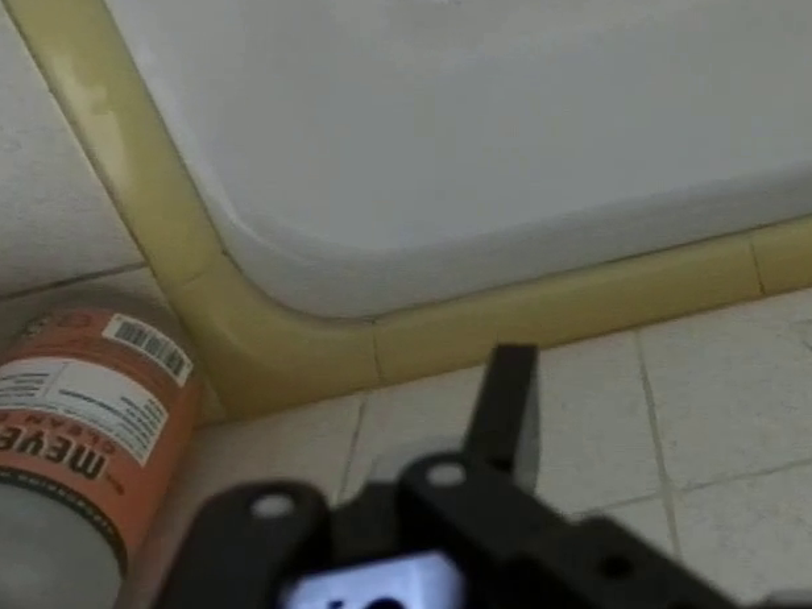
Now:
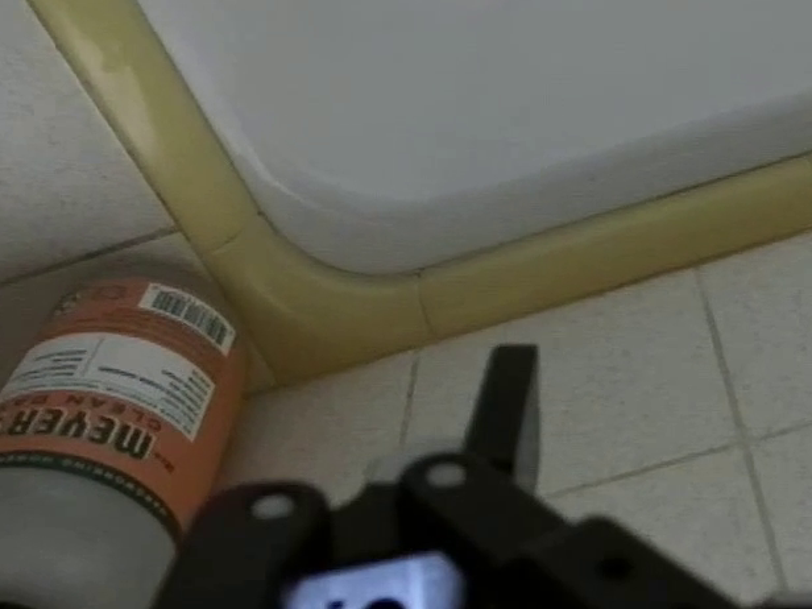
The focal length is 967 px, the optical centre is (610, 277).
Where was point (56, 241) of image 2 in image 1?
[26, 268]
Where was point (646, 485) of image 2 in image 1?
hidden
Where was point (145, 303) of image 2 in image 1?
[109, 333]
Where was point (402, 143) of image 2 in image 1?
[367, 196]
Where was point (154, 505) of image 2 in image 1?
[102, 524]
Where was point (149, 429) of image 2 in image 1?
[103, 451]
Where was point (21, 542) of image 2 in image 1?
out of view
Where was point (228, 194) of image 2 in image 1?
[198, 234]
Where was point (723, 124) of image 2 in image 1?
[668, 199]
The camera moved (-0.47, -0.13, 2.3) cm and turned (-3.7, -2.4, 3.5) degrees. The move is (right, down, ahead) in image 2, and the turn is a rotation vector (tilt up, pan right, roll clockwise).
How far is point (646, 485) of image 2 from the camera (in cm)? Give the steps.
In image 1: hidden, so can't triangulate
Depth: about 27.1 cm
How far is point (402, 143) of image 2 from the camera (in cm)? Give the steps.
In image 1: (367, 196)
Lens distortion: small
With the camera's turn undone = (367, 196) rotated by (3.7, 2.4, -3.5) degrees = (402, 148)
Shift in y = 148 - 143 = 5 px, too small to triangulate
Depth: about 36.3 cm
